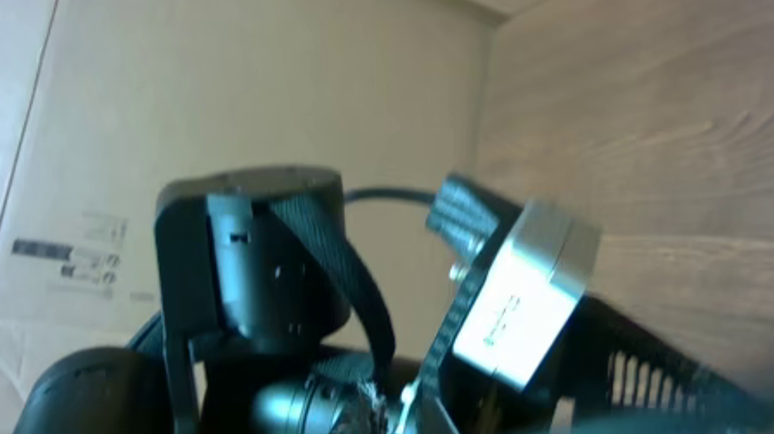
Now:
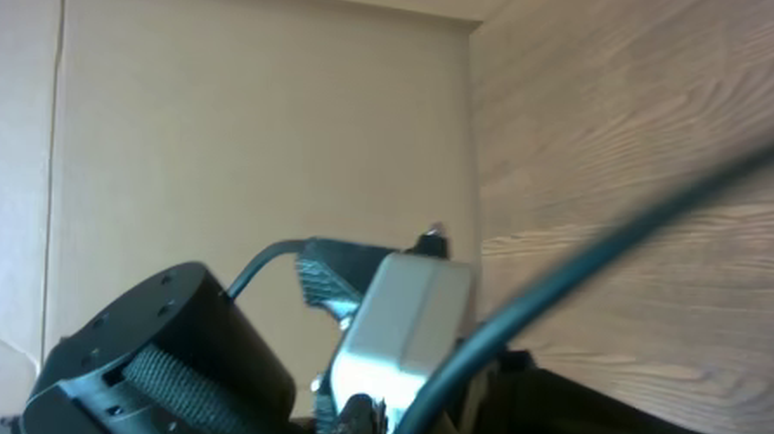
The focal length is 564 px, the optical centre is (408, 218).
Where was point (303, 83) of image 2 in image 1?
[322, 36]
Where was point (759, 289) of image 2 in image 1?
[748, 323]
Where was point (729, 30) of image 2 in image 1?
[771, 65]
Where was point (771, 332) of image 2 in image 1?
[752, 367]
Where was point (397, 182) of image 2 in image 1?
[394, 157]
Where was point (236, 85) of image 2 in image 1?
[253, 21]
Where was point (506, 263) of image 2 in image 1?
hidden
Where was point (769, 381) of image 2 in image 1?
hidden
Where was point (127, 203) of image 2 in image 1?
[115, 116]
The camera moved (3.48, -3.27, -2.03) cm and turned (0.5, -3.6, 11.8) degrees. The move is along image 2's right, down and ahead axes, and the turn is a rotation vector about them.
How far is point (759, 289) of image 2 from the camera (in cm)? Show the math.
Match in image 1: (748, 323)
Lens distortion: small
With the camera's turn undone = (748, 323) rotated by (-0.5, 3.6, -11.8) degrees = (814, 254)
Shift in x = 814 - 759 = 55 px
Pixels from centre = 814 - 408 = 406 px
Depth = (focal length · move right - pixels from centre · move ahead) / shift = (564 · 3.48 - 406 · (-2.03)) / 55 = (1962.72 - (-824.18)) / 55 = 2786.9 / 55 = 50.7 cm
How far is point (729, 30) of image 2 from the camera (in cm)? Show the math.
Match in image 1: (771, 65)
Lens distortion: small
With the camera's turn undone = (771, 65) rotated by (-0.5, 3.6, -11.8) degrees = (781, -13)
Shift in x = 781 - 729 = 52 px
Pixels from centre = 781 - 408 = 373 px
Depth = (focal length · move right - pixels from centre · move ahead) / shift = (564 · 3.48 - 373 · (-2.03)) / 52 = (1962.72 - (-757.19)) / 52 = 2719.91 / 52 = 52.3 cm
